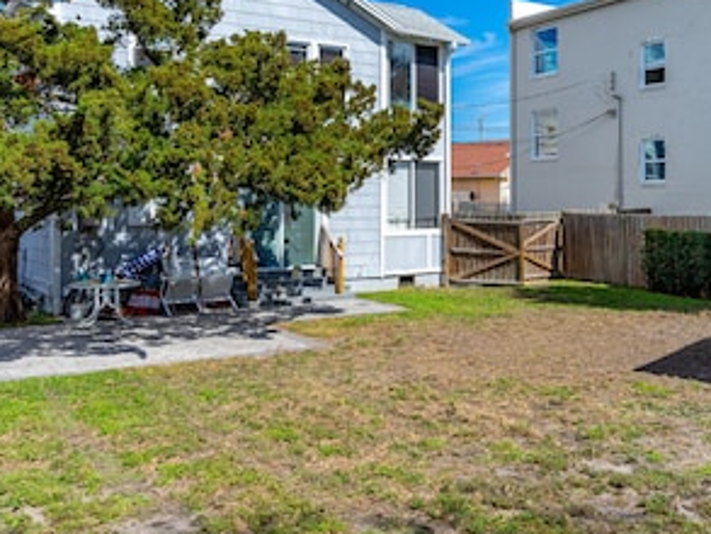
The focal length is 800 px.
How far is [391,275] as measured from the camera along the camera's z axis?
18.9 m

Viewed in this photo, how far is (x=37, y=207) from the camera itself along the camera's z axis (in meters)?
12.7

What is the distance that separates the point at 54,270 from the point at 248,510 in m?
11.0

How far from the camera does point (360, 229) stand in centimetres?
1824

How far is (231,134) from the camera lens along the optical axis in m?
11.2

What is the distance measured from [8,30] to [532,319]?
909 centimetres

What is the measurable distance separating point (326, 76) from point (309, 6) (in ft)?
21.5

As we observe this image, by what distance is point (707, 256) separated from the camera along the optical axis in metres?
16.1

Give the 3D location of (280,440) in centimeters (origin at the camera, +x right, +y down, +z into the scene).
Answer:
(-60, 146, 727)

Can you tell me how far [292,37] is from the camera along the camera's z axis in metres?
17.4

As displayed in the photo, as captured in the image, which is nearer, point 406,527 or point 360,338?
point 406,527

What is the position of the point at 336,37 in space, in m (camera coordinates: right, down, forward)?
(-0.41, -5.16, 17.79)

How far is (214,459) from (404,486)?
1.70 m

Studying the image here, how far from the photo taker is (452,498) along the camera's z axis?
5.62 metres

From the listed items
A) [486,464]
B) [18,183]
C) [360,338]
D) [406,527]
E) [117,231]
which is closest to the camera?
[406,527]

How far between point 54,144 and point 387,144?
4.54 m

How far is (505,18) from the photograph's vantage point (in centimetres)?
2587

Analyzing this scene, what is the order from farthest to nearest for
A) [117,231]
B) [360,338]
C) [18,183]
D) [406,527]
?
[117,231] → [360,338] → [18,183] → [406,527]

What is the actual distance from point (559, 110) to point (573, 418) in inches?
727

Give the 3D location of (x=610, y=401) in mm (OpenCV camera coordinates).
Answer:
(2626, 1382, 8086)

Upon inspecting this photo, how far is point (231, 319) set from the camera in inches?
570

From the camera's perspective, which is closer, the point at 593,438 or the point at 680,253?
the point at 593,438

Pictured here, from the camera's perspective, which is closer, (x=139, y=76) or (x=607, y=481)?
(x=607, y=481)
